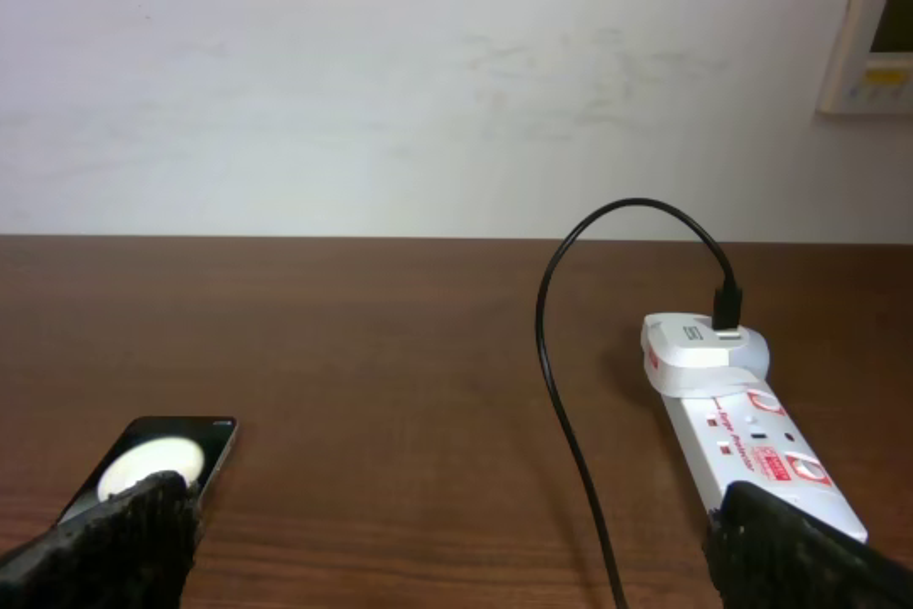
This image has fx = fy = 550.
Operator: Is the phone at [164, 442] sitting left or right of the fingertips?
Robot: Left.
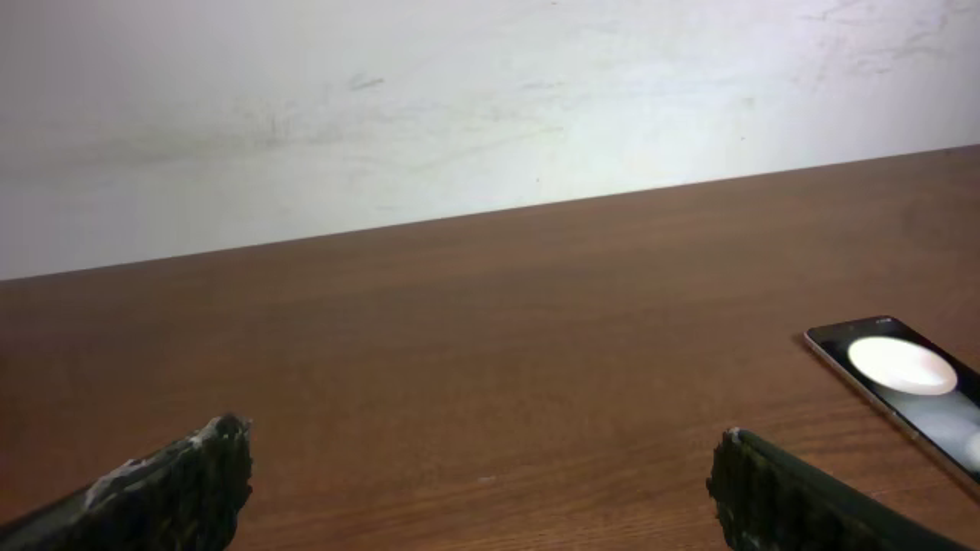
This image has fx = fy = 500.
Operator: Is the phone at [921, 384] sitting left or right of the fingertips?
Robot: Right.
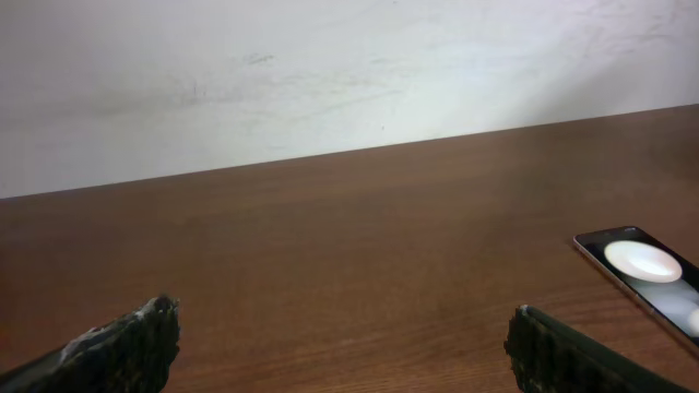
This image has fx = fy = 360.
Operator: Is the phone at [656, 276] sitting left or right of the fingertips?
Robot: Right.
